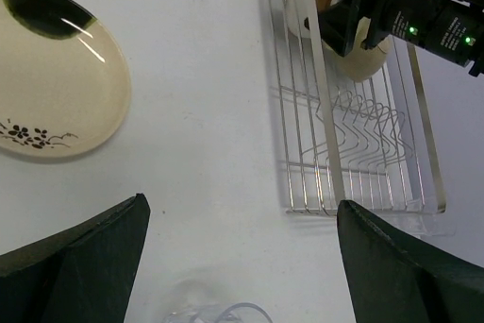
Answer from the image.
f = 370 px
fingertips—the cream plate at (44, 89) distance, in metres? around 0.258 meters
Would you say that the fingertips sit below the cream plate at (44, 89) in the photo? yes
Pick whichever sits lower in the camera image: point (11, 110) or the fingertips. the fingertips
